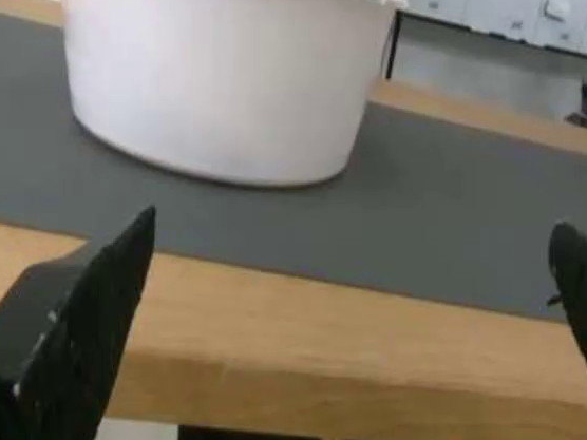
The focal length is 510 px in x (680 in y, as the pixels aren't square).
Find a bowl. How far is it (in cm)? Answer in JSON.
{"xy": [218, 62], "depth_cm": 25.8}
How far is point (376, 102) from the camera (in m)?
0.592
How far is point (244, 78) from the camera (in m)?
0.264
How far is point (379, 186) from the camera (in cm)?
36.0
